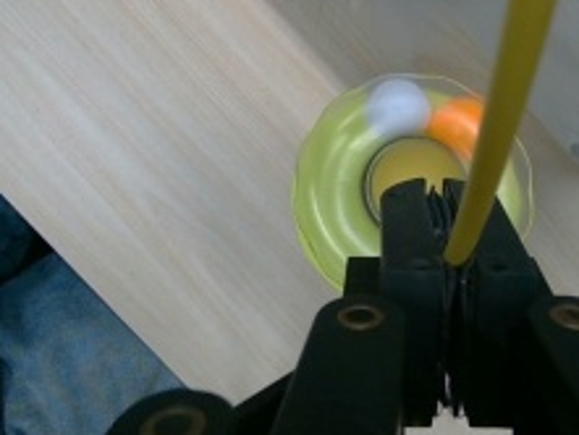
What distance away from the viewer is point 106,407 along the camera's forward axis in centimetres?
40.5

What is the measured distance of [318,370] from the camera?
0.215 ft

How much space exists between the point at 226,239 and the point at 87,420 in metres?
0.16

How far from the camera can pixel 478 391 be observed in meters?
0.08

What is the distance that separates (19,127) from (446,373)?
347 millimetres

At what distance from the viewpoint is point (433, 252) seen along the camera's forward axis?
87 mm

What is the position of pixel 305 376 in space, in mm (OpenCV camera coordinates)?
(2, 18, 65)

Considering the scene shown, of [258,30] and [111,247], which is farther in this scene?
[111,247]

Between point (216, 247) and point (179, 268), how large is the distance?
0.03 meters

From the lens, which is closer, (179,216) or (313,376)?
(313,376)

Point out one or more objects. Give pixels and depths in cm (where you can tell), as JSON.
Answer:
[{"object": "round yellow-green toy", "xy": [336, 203], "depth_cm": 17.5}, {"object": "white ball", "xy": [396, 106]}, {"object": "thin yellow rod", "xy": [517, 35]}, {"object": "orange ball", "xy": [462, 121]}]

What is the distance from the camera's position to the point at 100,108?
0.36m

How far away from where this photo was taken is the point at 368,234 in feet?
0.57

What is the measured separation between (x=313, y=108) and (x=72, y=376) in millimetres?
238

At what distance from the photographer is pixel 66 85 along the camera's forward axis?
364 mm

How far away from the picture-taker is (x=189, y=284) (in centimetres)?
36.5

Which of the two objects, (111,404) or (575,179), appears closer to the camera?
(575,179)

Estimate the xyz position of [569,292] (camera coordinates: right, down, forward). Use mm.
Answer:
(175, 47, 336)
